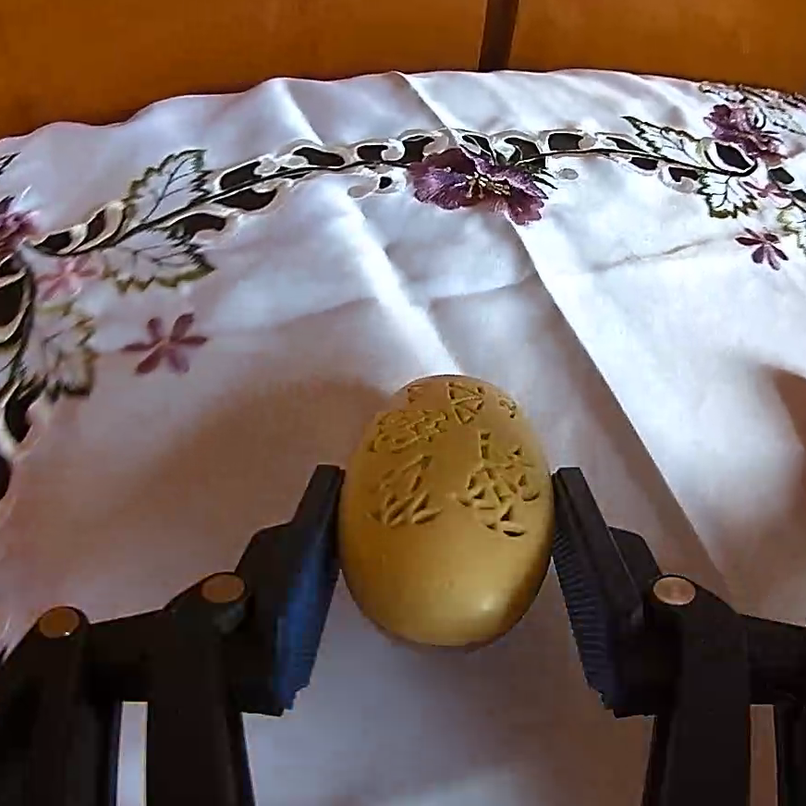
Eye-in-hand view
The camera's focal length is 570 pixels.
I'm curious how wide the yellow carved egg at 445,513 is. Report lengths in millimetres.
Roughly 39 millimetres.
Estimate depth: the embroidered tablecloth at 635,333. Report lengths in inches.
7.8 inches.
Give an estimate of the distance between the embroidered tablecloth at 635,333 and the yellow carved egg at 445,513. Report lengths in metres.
The distance is about 0.130 metres.
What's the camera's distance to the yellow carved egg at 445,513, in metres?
I'd estimate 0.093 metres.
